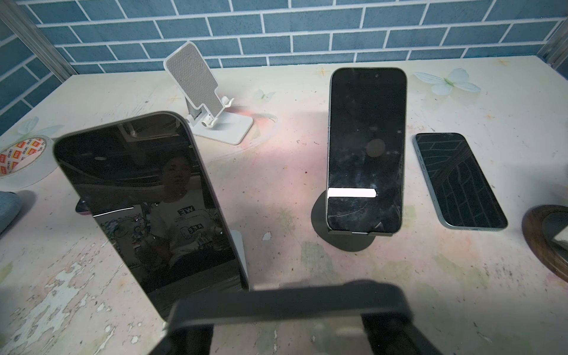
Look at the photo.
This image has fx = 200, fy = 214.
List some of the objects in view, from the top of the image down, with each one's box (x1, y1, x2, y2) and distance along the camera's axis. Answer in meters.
blue object: [209, 14, 262, 36], 0.456 m
blue object: [40, 27, 80, 45], 0.498 m
blue object: [293, 34, 330, 52], 0.476 m
blue object: [241, 36, 291, 54], 0.483 m
white phone stand: [164, 41, 253, 145], 0.327 m
blue object: [109, 43, 147, 60], 0.518 m
blue object: [67, 45, 114, 62], 0.526 m
blue object: [222, 57, 267, 68], 0.517 m
blue object: [72, 64, 103, 74], 0.559 m
black smartphone: [326, 68, 407, 234], 0.191 m
black smartphone: [54, 112, 247, 319], 0.121 m
black smartphone: [413, 133, 508, 231], 0.255 m
black phone stand: [311, 191, 375, 252], 0.240 m

